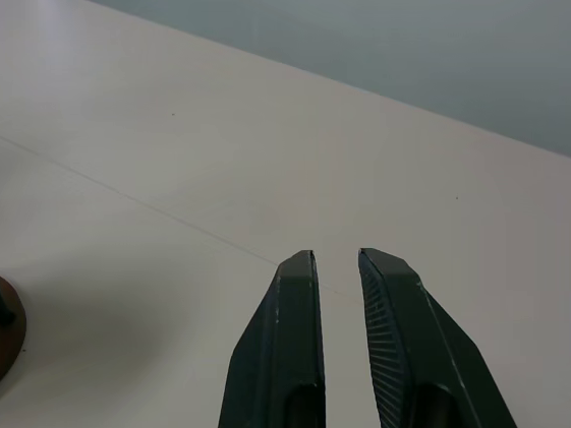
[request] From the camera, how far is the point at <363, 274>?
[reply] about 9.0 cm
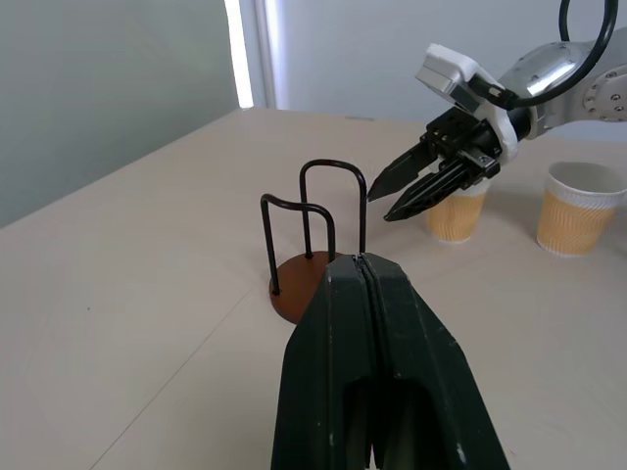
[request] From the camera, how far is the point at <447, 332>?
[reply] about 6.9 cm
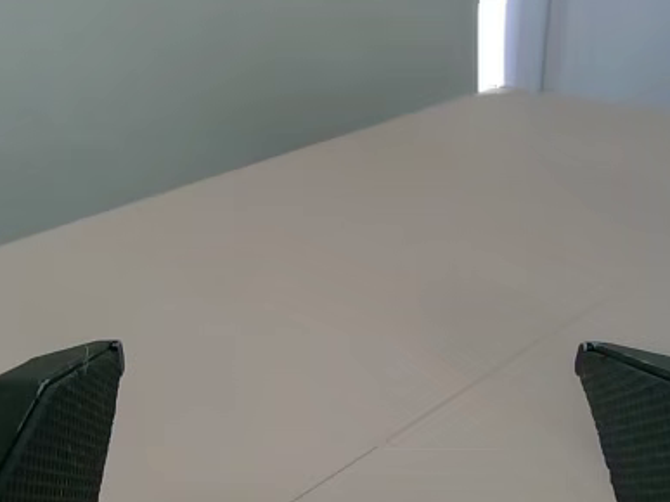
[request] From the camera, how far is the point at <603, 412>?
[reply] about 9.9 cm
